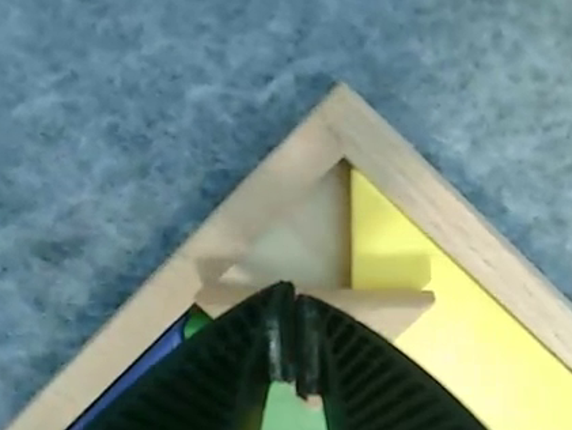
[request] Looking at this photo, what's the depth of the square wooden tray at x=526, y=306 (millimetres)?
[reply] 127
[request] Looking at this photo, what's the depth of the yellow triangle at x=472, y=342 (millimetres)?
[reply] 131
[request] Looking at this photo, what's the depth of the spot at x=129, y=56 (millimetres)?
[reply] 122
[request] Looking at this photo, what's the depth of the spot at x=21, y=353 (millimetres)?
[reply] 152
